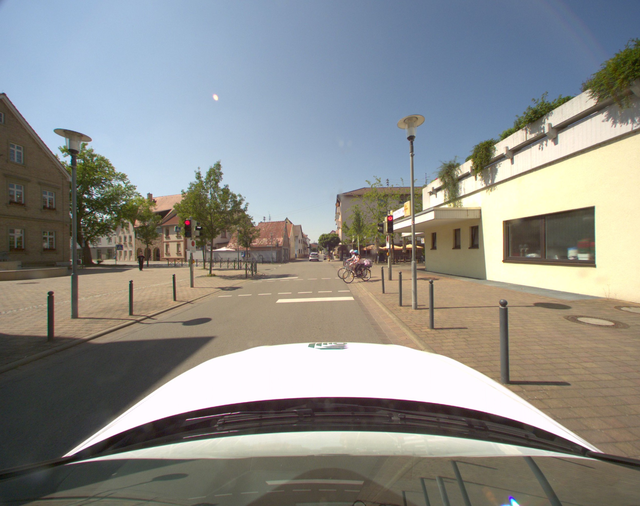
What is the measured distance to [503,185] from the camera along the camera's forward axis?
913cm

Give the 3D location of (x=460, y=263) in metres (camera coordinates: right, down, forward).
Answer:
(6.72, 0.57, 11.86)

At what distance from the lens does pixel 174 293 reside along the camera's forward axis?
31.3ft

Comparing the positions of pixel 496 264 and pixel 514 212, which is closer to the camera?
pixel 514 212

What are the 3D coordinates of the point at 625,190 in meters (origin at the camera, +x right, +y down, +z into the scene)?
(7.02, -1.40, 5.59)

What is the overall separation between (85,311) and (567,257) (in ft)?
44.9

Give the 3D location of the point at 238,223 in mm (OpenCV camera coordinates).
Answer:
(-5906, -1928, 16495)

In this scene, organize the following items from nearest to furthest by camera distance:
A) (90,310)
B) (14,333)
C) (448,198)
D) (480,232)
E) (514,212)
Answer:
(14,333) → (90,310) → (514,212) → (480,232) → (448,198)

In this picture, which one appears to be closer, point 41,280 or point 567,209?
point 567,209

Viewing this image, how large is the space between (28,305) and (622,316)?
49.0 ft

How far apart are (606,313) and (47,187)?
40.0 m

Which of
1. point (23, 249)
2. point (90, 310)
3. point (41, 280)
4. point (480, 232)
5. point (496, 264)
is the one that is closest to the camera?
point (90, 310)

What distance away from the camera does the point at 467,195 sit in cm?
1126

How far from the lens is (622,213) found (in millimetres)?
5635

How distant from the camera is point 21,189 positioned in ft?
74.5

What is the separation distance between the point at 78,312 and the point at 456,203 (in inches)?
578

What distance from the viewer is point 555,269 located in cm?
722

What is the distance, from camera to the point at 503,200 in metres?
9.09

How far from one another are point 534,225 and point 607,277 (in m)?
2.52

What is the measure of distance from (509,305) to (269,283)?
9406 millimetres

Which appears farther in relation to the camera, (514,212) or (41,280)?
(41,280)

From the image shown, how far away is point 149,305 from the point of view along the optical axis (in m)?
7.29

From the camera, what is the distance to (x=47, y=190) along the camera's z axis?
2446 cm
